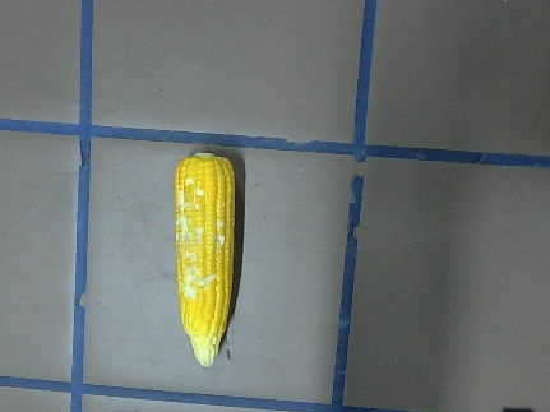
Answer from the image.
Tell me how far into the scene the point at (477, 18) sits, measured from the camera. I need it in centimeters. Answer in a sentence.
Looking through the camera, the point at (477, 18) is about 49 cm away.
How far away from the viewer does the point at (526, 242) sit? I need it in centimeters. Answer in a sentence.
The range from the camera to the point at (526, 242) is 52 cm.
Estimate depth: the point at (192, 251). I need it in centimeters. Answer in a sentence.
The z-distance from the camera to the point at (192, 251) is 49 cm.
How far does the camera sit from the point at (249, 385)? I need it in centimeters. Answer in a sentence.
The distance from the camera to the point at (249, 385) is 55 cm.
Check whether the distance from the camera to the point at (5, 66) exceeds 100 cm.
no
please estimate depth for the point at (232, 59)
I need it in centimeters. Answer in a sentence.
The picture puts the point at (232, 59) at a depth of 51 cm.
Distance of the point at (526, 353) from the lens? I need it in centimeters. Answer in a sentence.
In camera coordinates, the point at (526, 353) has a depth of 53 cm.
